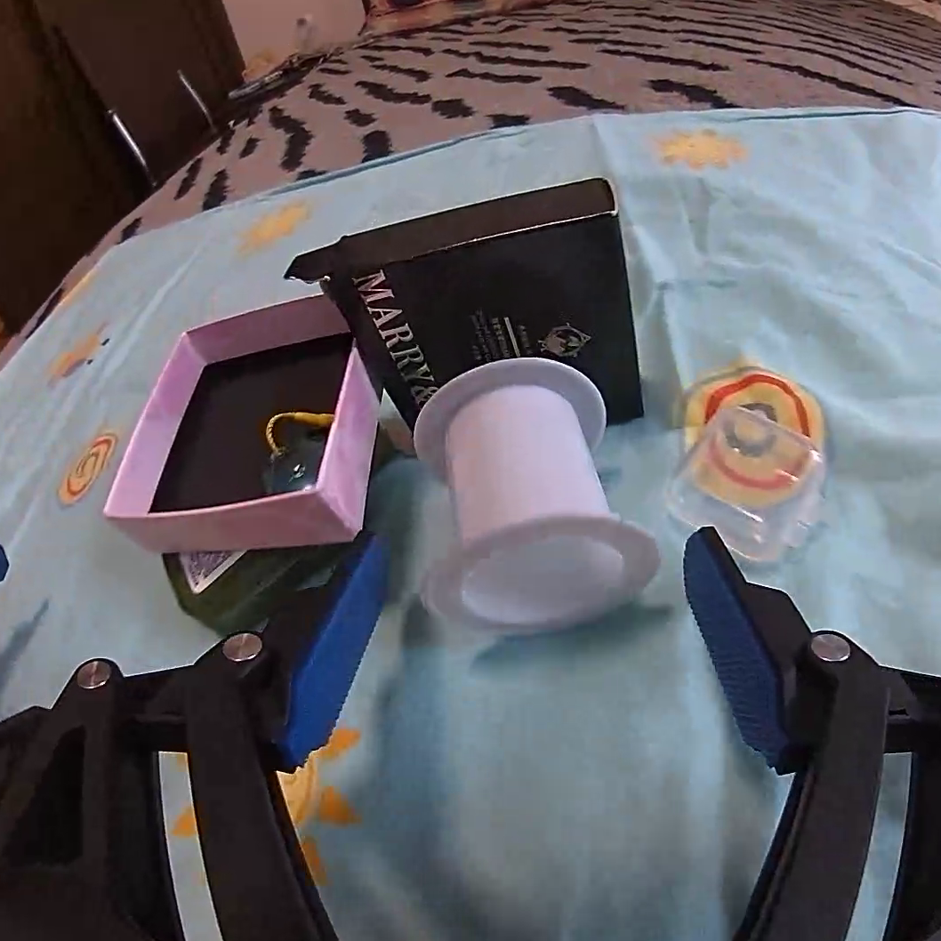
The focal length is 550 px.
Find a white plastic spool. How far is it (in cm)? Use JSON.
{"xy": [533, 503], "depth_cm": 9.5}
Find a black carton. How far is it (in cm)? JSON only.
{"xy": [496, 316], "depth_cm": 13.3}
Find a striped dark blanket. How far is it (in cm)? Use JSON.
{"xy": [667, 68], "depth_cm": 44.3}
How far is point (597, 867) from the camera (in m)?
0.082
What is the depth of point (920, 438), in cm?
12.9
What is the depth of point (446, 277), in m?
0.126
